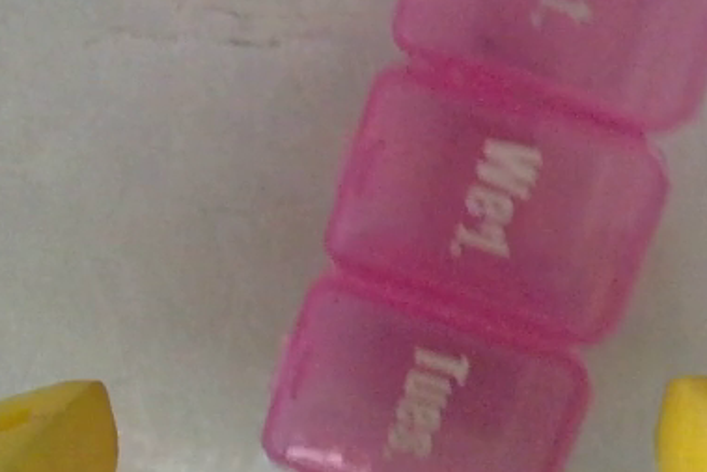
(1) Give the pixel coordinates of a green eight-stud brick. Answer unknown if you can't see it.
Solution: unknown
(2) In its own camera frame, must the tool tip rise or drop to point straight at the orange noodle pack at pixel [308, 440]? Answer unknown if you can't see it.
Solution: unknown
